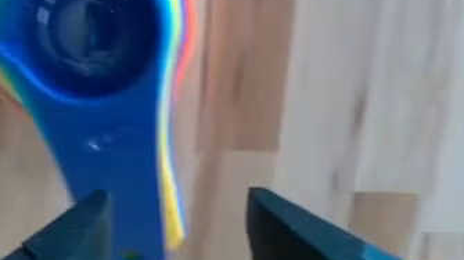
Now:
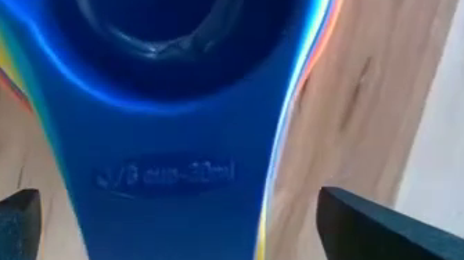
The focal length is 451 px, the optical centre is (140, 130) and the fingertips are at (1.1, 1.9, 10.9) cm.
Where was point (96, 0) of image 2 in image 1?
[54, 46]
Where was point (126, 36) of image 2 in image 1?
[73, 63]
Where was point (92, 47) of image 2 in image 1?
[54, 72]
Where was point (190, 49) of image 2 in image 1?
[107, 67]
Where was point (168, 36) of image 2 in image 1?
[95, 61]
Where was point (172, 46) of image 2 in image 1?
[98, 66]
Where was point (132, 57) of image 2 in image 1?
[77, 75]
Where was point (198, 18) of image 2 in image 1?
[109, 49]
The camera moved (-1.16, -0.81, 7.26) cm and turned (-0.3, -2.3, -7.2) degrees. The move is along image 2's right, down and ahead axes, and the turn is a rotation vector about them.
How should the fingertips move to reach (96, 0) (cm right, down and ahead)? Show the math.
In image 1: (54, 46)
Lens distortion: small
Corrected for the turn = (54, 46) rotated by (0.3, 2.3, 7.2) degrees = (84, 35)
Parallax in y = 35 - 0 = 35 px
Pixels from centre = 35 - 130 = -95 px
Depth = (focal length * move down - pixels from centre * move ahead) / parallax = (451 * (-0.81) - (-95) * 7.26) / 35 = (-365.31 - (-689.7)) / 35 = 324.39 / 35 = 9.3 cm
Right of the camera = (x - centre x) * depth / focal length = (96 - 140) * 9.3 / 451 = -0.9 cm
Down from the camera = (y - centre y) * depth / focal length = (0 - 130) * 9.3 / 451 = -2.7 cm
From the fingertips = (right, down, depth) - fingertips = (-0.9, -2.7, 9.3) - (1.1, 1.9, 10.9) = (-2.0, -4.6, -1.6) cm
Between the fingers? no
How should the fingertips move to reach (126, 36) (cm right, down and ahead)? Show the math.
In image 1: (73, 63)
Lens distortion: small
Corrected for the turn = (73, 63) rotated by (0.3, 2.3, 7.2) degrees = (100, 54)
Parallax in x = 100 - 126 = -26 px
Pixels from centre = 100 - 140 = -40 px
Depth = (focal length * move right - pixels from centre * move ahead) / parallax = (451 * (-1.16) - (-40) * 7.26) / (-26) = (-523.16 - (-290.4)) / (-26) = -232.76 / (-26) = 9.0 cm
Right of the camera = (x - centre x) * depth / focal length = (126 - 140) * 9.0 / 451 = -0.3 cm
Down from the camera = (y - centre y) * depth / focal length = (36 - 130) * 9.0 / 451 = -1.9 cm
From the fingertips = (right, down, depth) - fingertips = (-0.3, -1.9, 9.0) - (1.1, 1.9, 10.9) = (-1.4, -3.8, -1.9) cm
Between the fingers? no
